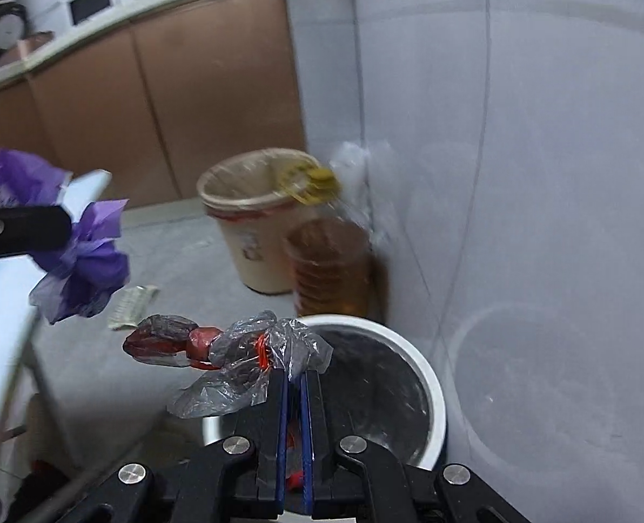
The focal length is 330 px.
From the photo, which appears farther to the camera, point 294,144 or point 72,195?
point 294,144

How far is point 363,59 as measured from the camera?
0.60 meters

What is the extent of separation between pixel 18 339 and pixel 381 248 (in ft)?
2.09

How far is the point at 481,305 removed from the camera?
9.09 inches

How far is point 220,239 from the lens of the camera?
1015 mm

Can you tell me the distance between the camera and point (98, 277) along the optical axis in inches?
5.42

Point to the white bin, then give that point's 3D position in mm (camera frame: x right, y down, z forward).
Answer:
[425,385], at (113, 129, 326)

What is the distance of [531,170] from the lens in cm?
15.0

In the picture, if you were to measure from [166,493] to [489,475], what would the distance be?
0.24 metres

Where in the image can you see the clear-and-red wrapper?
(253, 352)

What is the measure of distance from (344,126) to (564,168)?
714mm

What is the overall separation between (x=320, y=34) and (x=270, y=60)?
0.23 meters

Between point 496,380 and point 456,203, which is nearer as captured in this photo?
point 496,380

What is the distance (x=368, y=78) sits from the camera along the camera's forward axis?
60.1cm

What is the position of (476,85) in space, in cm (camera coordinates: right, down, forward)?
(10.9, -12.5, 19.2)

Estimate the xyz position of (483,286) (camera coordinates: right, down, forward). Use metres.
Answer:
(0.121, 0.016, 0.227)

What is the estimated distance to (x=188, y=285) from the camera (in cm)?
85.7

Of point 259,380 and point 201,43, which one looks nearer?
point 259,380

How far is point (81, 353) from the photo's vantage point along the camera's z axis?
68.3cm
